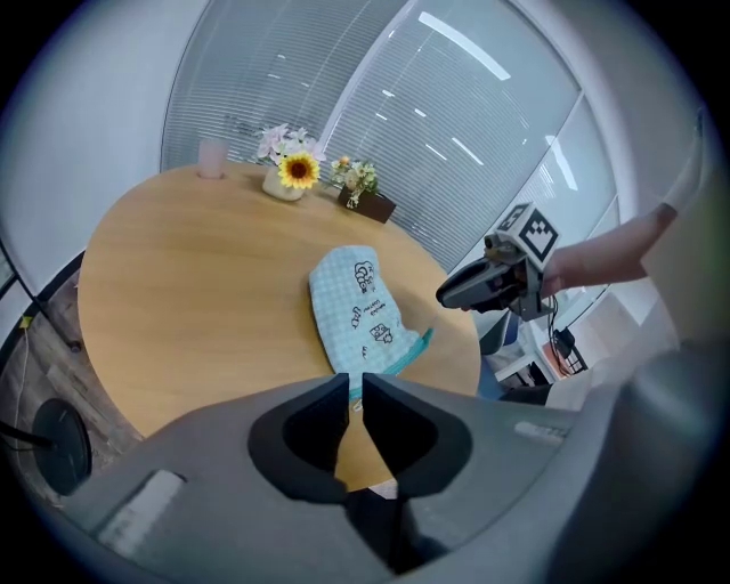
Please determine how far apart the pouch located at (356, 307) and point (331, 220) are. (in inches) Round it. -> That's roughly 13 in.
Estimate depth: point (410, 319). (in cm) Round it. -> About 32 cm.
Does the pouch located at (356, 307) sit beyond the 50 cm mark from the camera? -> Nope
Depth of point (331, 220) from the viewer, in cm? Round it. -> 47 cm, roughly.
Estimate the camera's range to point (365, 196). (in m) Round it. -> Roughly 0.61 m from the viewpoint.
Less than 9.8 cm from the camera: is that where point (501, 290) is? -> Nope
